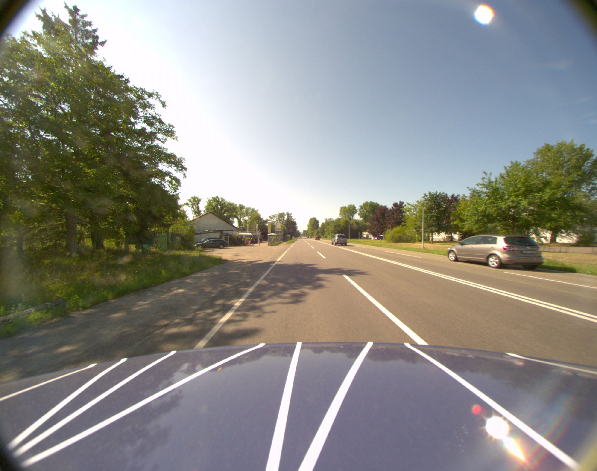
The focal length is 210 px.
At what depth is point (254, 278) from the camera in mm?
8578

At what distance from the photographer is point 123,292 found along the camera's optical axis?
19.5 ft

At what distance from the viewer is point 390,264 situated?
1089 cm

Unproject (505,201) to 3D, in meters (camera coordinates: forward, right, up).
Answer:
(19.19, 18.84, 3.30)

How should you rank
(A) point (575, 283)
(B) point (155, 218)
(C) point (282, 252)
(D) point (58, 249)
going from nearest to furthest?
(A) point (575, 283) < (D) point (58, 249) < (B) point (155, 218) < (C) point (282, 252)

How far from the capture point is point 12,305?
458cm

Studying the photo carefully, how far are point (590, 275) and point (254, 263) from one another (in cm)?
1433

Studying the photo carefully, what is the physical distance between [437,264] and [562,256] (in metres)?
4.68

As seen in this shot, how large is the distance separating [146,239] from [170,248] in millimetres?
3054

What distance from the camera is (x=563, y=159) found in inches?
1330

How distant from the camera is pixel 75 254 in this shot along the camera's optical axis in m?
11.7

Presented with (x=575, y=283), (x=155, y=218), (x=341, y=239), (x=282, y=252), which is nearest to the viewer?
(x=575, y=283)

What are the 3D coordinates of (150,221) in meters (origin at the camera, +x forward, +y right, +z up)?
(14.23, -10.10, 1.14)

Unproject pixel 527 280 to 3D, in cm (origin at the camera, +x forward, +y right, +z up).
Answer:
(744, 808, -150)

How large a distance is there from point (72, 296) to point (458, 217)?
3999 centimetres

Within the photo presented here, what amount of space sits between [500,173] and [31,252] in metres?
38.8

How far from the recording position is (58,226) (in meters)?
12.0

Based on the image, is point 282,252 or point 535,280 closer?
point 535,280

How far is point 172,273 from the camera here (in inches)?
364

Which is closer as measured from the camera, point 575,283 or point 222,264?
point 575,283

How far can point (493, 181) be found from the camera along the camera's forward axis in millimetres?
22476

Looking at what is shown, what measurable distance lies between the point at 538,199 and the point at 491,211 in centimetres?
425

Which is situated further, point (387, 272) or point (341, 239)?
point (341, 239)
